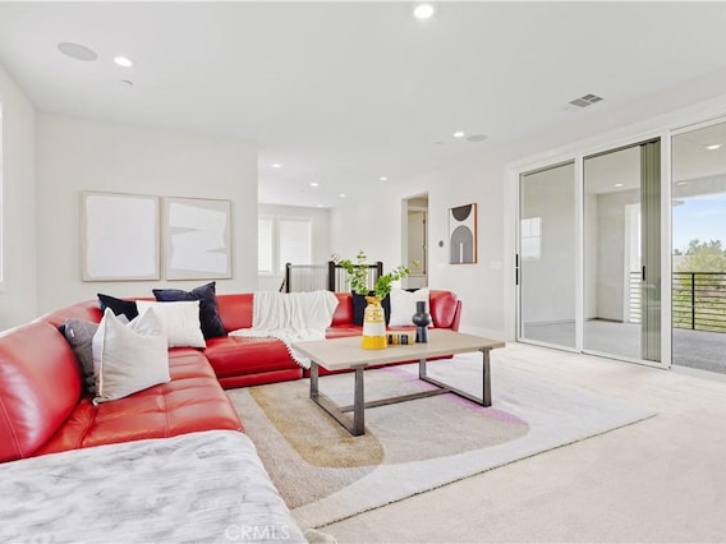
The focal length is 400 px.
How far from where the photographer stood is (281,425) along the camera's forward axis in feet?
8.03

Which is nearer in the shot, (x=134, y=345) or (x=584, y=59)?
(x=134, y=345)

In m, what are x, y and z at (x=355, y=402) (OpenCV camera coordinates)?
(-0.04, 0.77, 2.34)

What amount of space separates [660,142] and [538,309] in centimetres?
225

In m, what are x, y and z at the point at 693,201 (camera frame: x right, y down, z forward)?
(3.02, -0.65, 3.60)

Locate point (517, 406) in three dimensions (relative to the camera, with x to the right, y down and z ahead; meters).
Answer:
(1.07, 0.94, 2.76)

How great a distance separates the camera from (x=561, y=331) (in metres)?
4.81

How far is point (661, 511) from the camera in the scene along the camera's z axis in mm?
1582

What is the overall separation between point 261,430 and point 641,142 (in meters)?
4.37

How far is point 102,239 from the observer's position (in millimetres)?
4613

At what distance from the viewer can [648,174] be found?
12.9ft

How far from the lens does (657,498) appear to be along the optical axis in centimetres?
167

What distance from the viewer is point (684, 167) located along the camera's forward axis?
144 inches

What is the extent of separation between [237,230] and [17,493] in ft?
14.7

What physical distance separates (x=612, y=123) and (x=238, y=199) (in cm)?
445

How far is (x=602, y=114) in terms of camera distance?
4.23 m

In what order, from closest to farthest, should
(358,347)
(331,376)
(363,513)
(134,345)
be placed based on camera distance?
(363,513) → (134,345) → (358,347) → (331,376)

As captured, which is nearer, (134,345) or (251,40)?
(134,345)

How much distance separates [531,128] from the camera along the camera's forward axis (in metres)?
4.73

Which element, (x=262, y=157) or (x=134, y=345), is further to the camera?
(x=262, y=157)

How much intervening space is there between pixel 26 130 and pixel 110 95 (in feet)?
3.08

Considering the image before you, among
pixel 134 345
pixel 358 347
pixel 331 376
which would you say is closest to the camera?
pixel 134 345

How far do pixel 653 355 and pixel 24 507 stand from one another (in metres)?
4.68
